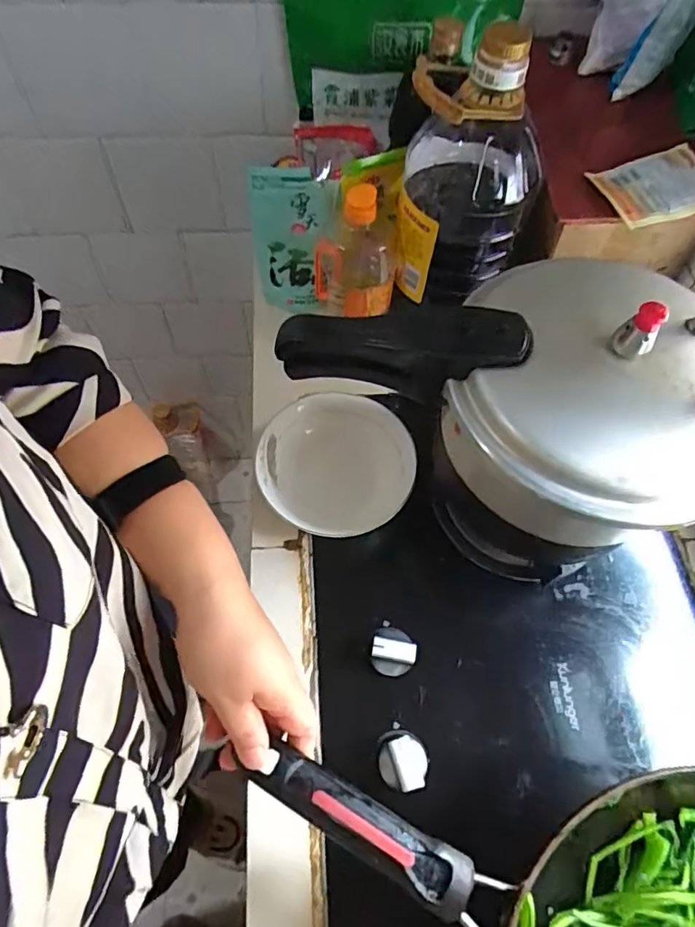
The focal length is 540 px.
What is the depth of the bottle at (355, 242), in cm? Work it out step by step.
Endpoints: (356, 183), (355, 317)
True size ≈ 15.6 cm
Apparent size = sqrt((356 - 355)^2 + (317 - 183)^2) = 134 px
Depth = focal length * true size / apparent size = 540 * 15.6 / 134 = 62.9 cm
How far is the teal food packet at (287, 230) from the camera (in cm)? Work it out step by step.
Endpoints: (295, 167), (295, 313)
True size ≈ 17.8 cm
Apparent size = 313 - 167 = 146 px
Depth = focal length * true size / apparent size = 540 * 17.8 / 146 = 65.8 cm
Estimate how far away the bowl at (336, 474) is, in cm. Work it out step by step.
Endpoints: (254, 465), (417, 465)
True size ≈ 18.1 cm
Apparent size = 417 - 254 = 163 px
Depth = focal length * true size / apparent size = 540 * 18.1 / 163 = 60.0 cm
